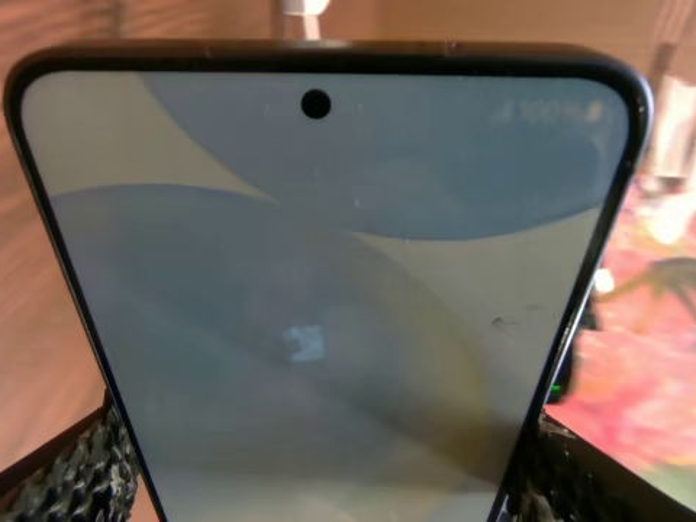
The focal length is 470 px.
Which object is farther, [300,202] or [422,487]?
[422,487]

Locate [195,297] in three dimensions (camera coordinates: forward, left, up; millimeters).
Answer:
(70, 23, -6)

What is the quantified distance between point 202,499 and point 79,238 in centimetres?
6.0

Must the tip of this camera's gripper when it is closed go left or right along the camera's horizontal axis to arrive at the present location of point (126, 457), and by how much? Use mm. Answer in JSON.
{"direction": "left", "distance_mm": 37}

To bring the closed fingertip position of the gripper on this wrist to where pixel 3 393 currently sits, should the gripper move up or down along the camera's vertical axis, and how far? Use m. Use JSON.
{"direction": "down", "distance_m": 0.024}

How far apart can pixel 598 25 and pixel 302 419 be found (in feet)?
2.794

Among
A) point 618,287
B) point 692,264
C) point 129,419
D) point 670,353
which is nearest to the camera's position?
point 129,419

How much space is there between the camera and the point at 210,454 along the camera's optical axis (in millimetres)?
88

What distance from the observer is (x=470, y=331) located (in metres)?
0.072

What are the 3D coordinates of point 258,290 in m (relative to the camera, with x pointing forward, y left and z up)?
(0.069, 0.013, -0.004)

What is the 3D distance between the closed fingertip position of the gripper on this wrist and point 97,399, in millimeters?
214

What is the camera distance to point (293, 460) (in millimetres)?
89

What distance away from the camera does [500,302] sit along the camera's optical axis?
0.069m

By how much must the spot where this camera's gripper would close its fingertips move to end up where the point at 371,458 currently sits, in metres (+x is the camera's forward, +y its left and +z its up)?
(-0.008, -0.009, -0.003)

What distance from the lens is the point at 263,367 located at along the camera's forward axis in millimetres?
77

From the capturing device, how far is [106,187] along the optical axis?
0.062 m

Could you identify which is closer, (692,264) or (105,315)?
(105,315)

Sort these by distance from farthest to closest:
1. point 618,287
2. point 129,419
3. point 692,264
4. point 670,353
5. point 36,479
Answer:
point 670,353 → point 618,287 → point 692,264 → point 129,419 → point 36,479

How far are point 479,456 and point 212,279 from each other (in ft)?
0.186

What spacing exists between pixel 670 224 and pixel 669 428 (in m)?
0.749

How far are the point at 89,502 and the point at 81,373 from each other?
194 mm

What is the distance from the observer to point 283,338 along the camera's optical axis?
74mm

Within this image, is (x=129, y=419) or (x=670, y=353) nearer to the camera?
(x=129, y=419)

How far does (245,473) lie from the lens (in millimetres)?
91

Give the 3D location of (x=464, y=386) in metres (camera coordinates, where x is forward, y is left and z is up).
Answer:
(0.077, -0.019, -0.020)

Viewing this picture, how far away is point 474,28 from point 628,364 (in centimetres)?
95.9

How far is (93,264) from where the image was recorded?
0.068 metres
